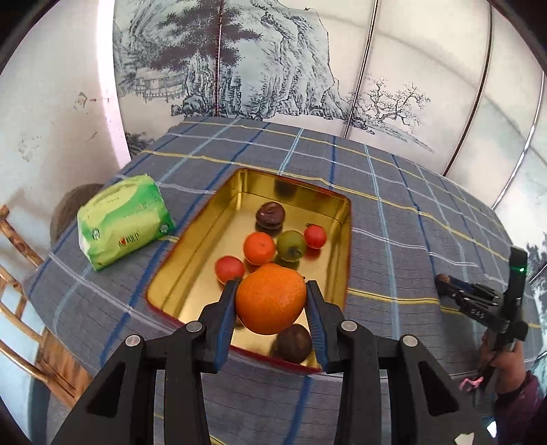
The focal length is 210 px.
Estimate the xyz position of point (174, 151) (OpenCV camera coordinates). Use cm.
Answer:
(-23.0, -19.0, 43.1)

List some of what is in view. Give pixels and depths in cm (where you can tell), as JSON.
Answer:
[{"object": "gold-lined tin", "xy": [345, 218]}, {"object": "red fruit", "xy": [229, 267], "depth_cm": 21.6}]

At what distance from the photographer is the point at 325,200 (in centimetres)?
30.7

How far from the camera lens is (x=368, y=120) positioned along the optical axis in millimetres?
644

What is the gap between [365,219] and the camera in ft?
1.112

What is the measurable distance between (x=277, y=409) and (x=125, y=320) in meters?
0.185

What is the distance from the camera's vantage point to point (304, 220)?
0.317 m

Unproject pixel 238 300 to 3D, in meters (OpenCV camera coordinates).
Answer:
(-0.016, 0.033, 0.097)

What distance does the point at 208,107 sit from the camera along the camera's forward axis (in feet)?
2.211

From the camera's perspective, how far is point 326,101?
0.626m

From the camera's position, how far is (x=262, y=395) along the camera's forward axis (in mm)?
155

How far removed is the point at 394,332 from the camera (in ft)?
0.676

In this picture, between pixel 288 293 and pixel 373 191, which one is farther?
pixel 373 191

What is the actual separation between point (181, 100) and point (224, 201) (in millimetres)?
648

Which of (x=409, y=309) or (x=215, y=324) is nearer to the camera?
(x=215, y=324)

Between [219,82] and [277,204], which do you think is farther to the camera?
[219,82]

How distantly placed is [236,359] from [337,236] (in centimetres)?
21.2

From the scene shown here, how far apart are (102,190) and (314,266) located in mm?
422
